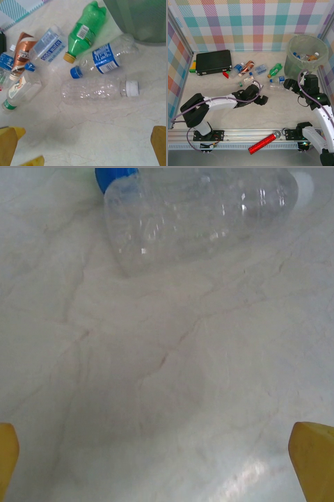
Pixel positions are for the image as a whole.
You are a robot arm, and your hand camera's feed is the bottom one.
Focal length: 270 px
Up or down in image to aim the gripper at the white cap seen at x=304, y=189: Up.
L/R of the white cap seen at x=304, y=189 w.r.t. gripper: Right.
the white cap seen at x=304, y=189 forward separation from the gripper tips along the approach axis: 16.8 centimeters.
